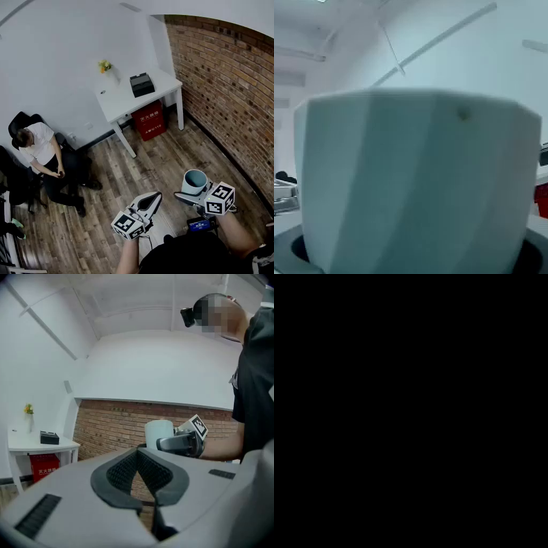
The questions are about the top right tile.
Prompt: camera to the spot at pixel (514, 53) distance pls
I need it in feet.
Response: 3.7 feet.

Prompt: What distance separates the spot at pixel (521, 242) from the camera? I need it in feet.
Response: 0.2 feet.

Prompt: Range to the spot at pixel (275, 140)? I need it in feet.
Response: 11.3 feet.

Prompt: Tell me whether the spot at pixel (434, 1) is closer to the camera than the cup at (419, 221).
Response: Nope.

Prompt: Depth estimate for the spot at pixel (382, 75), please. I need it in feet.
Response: 6.4 feet.

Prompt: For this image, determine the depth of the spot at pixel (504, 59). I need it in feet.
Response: 3.9 feet.

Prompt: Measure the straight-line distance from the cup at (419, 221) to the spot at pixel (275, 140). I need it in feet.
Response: 16.2 feet.

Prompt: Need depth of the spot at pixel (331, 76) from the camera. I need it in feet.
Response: 8.7 feet.

